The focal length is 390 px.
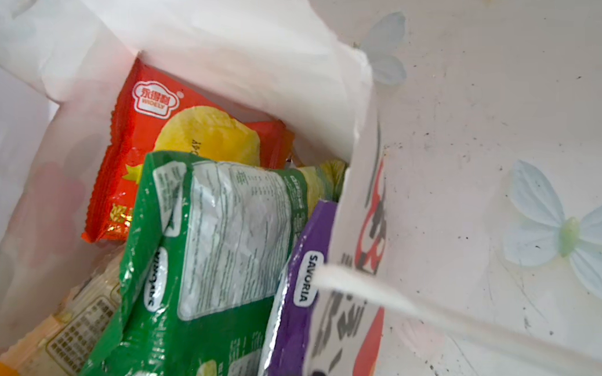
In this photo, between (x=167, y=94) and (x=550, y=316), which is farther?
(x=550, y=316)

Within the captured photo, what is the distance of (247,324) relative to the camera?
163mm

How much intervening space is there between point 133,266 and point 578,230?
0.332 m

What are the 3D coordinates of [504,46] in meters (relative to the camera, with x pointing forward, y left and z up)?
(0.370, -0.197, 0.128)

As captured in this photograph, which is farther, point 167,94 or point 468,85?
point 468,85

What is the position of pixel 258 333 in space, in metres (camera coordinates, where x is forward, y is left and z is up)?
(0.167, 0.018, -0.057)

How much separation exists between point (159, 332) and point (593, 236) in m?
0.329

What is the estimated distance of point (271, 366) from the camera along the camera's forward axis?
15.5 cm

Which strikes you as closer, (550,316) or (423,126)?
(550,316)

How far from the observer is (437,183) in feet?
1.129

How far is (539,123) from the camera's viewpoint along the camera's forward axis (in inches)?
13.48

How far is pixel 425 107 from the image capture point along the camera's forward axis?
1.204 ft

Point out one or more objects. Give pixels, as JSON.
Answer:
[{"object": "purple packet", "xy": [290, 316]}, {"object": "red-yellow packet", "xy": [180, 142]}, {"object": "white string handle", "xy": [542, 347]}, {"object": "orange-ended clear packet", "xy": [41, 347]}]

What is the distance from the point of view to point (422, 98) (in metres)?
0.370

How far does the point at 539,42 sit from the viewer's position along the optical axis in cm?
36.4

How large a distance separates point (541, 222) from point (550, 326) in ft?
0.245

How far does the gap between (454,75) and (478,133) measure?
0.198 ft

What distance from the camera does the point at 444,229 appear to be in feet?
1.089
